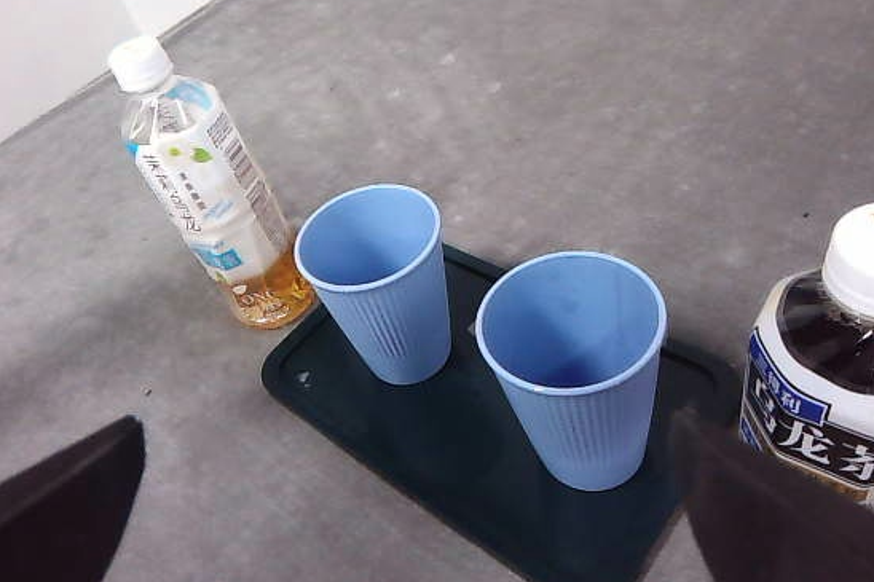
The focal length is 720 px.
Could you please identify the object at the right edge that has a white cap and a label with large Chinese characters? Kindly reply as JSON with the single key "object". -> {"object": "bottle"}
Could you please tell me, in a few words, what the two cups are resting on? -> A dark tray
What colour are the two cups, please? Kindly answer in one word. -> Blue
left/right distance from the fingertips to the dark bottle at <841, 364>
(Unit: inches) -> 4.8 in right.
